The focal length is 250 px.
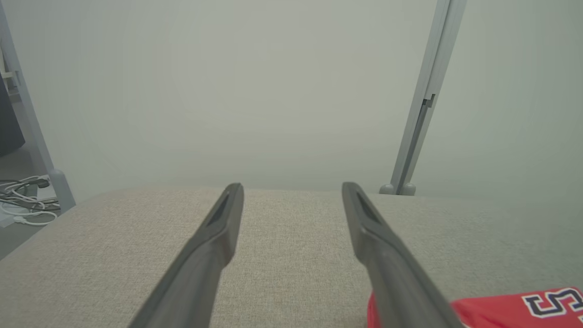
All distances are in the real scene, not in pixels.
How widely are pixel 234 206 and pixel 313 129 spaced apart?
0.590m

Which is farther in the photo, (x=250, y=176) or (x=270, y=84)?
(x=250, y=176)

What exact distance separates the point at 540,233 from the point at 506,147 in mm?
464

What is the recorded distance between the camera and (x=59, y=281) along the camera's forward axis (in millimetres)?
232

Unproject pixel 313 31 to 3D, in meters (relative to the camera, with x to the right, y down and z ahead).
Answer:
(0.051, -0.304, 0.572)

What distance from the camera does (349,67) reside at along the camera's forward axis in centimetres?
60.3

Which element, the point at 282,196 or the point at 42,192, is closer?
the point at 282,196

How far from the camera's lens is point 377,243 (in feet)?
0.244

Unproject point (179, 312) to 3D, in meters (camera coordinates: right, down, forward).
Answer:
(-0.026, 0.034, 0.055)

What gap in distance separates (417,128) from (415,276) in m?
0.700

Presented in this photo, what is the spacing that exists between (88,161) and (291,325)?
75.4cm

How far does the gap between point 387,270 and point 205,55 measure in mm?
635

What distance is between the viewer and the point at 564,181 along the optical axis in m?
0.732

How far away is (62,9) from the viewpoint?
0.534 meters

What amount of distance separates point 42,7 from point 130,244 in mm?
621

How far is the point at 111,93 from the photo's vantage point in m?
0.613

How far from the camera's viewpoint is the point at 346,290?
0.760ft

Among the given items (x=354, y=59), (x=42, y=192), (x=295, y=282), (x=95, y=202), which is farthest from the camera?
(x=42, y=192)

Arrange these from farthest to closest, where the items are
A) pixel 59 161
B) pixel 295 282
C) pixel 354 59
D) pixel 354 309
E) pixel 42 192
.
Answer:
pixel 42 192 > pixel 59 161 > pixel 354 59 > pixel 295 282 > pixel 354 309

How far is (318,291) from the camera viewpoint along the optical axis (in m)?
0.231

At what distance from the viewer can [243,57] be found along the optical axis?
23.25 inches

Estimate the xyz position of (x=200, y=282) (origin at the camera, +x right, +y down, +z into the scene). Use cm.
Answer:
(-2.4, 3.1, 6.4)

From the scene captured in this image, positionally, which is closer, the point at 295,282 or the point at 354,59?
the point at 295,282
